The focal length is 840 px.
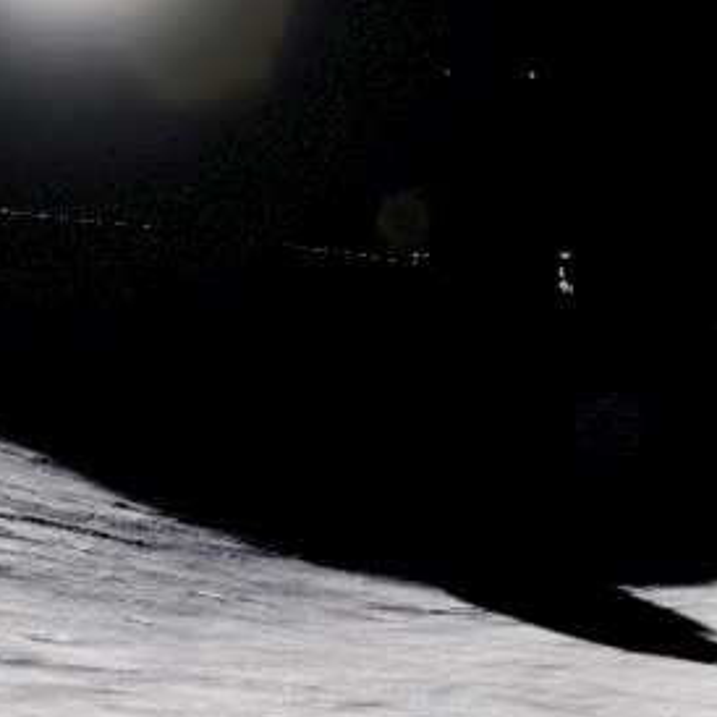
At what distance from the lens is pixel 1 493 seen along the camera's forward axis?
77.6 ft

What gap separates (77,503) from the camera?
80.5 feet

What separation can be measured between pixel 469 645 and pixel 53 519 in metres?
11.4

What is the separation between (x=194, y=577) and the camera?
18870 mm

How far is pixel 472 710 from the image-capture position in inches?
410

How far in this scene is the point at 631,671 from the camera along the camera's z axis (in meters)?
14.0

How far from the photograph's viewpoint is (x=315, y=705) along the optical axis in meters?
9.89

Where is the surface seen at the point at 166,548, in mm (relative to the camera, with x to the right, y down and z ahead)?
(-4309, 4515, 21368)

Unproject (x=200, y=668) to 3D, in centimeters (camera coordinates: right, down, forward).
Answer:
(-186, 395, 1142)

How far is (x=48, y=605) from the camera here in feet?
46.3

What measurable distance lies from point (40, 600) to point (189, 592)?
333cm

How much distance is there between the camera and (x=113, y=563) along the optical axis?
60.6 ft

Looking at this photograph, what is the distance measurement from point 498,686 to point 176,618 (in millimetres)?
5606

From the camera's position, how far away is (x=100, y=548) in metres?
19.8

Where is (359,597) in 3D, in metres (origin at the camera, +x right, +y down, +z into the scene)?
(0.25, 5.46, 19.70)
